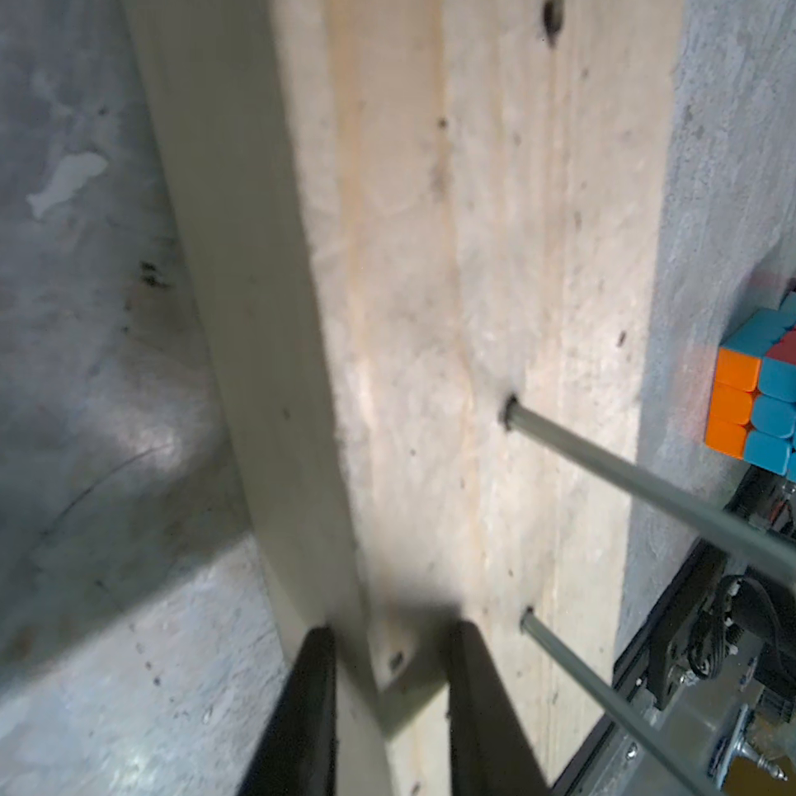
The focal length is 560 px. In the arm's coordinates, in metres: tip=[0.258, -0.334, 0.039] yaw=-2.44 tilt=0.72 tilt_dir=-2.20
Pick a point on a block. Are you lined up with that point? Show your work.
Block: at (772, 413)
Where the gripper would land, going straight down: (390, 644)
Offset right in the image ≈ 0.237 m
Offset up in the image ≈ -0.037 m (as if seen from straight overhead; perspective puts the point's pixel above the landing spot)
Image right, in the arm's axes = (cos(yaw), sin(yaw)) = (cos(-2.44), sin(-2.44)) = (-0.764, -0.645)
Image up, in the arm's axes = (-sin(yaw), cos(yaw)) = (0.645, -0.764)
Move = offset right × image right + offset up × image up = 0.237 × (-0.764, -0.645) + (-0.037) × (0.645, -0.764) = (-0.205, -0.125) m
Goal = tip + move = (0.258, -0.334) + (-0.205, -0.125) = (0.053, -0.459) m
Length of the move = √((-0.205)² + (-0.125)²) = 0.240 m
Lined up (within 0.02 m)? 0.240 ≥ 0.02, so no
